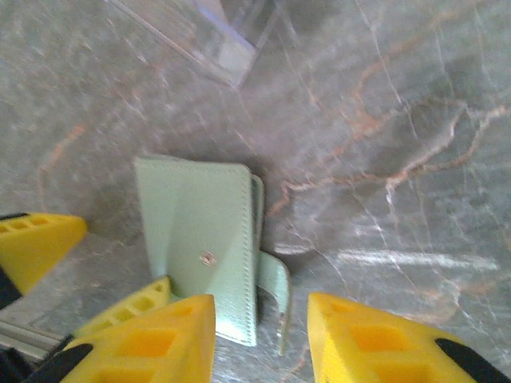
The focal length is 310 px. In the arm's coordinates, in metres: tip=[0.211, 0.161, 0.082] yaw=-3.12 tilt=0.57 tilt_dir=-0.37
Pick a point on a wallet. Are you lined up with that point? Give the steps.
Wallet: pixel (201, 207)
Going straight down, the gripper lands at: (329, 233)
Offset right in the image ≈ -0.067 m
Offset up in the image ≈ 0.006 m
Image right, in the arm's axes = (cos(yaw), sin(yaw)) = (cos(-3.12), sin(-3.12)) = (-1.000, -0.022)
Image up, in the arm's axes = (-sin(yaw), cos(yaw)) = (0.022, -1.000)
Move = offset right × image right + offset up × image up = -0.067 × (-1.000, -0.022) + 0.006 × (0.022, -1.000) = (0.067, -0.005) m
Target = tip + move = (0.211, 0.161) + (0.067, -0.005) = (0.278, 0.156) m
Distance to move = √(0.067² + (-0.005)²) = 0.067 m
Lined up (within 0.02 m)? 0.067 ≥ 0.02, so no
